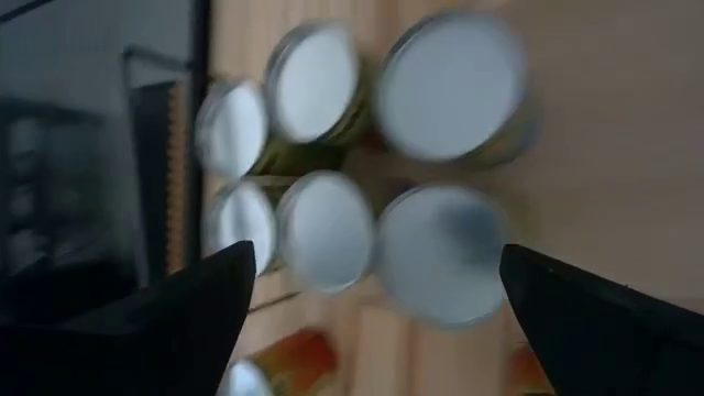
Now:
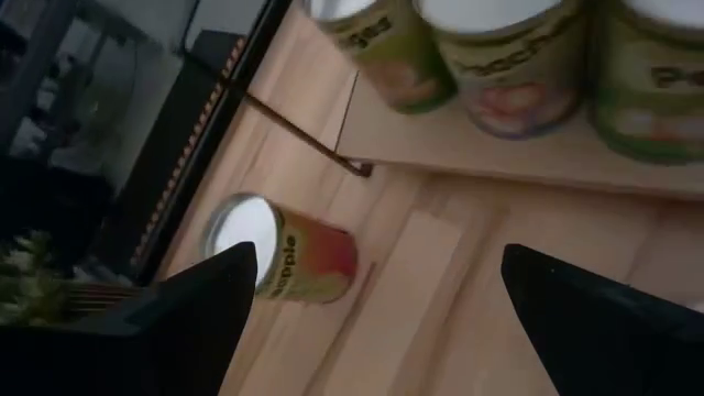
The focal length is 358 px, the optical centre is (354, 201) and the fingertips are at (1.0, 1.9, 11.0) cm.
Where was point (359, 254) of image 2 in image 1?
[335, 345]
